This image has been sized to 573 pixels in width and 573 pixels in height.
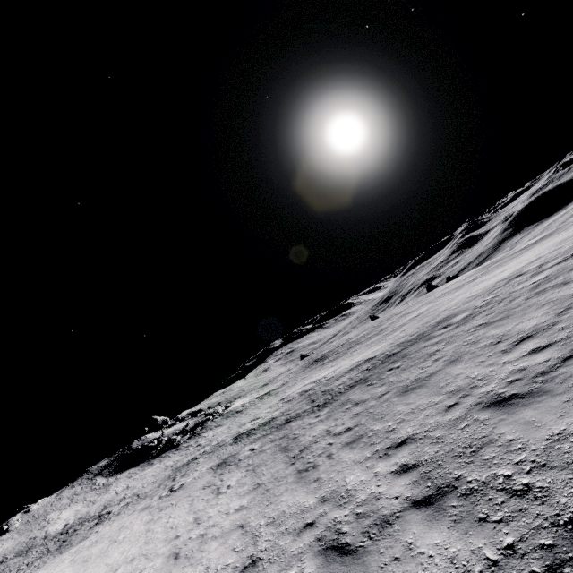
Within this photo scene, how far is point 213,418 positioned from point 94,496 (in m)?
14.9

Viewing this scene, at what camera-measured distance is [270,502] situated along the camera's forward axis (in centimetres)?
795

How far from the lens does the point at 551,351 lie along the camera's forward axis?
240 inches

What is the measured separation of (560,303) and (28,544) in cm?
4107

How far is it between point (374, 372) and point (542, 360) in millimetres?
9375

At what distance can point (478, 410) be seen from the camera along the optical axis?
582 centimetres

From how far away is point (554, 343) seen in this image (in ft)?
20.7

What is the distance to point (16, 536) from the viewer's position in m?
28.0

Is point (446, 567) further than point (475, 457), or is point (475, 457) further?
point (475, 457)

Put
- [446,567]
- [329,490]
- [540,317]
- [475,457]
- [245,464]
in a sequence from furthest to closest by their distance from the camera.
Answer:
[245,464]
[540,317]
[329,490]
[475,457]
[446,567]

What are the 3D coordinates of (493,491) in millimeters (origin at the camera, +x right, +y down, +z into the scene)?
(2819, 2795, 3896)

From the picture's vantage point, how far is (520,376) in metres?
5.98

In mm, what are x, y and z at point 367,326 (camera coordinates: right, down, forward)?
(12055, 5928, 42625)

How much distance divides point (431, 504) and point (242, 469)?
409 inches

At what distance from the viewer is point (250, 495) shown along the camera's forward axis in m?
9.40

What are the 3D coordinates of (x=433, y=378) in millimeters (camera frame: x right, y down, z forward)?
(4647, 2895, 9039)

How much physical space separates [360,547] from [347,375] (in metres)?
14.6

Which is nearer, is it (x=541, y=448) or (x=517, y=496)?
(x=517, y=496)

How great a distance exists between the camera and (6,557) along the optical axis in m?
24.2

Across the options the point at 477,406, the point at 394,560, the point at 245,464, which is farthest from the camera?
the point at 245,464

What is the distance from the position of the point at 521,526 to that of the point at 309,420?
11.4 meters

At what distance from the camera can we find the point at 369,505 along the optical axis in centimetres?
528

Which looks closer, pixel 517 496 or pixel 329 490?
pixel 517 496
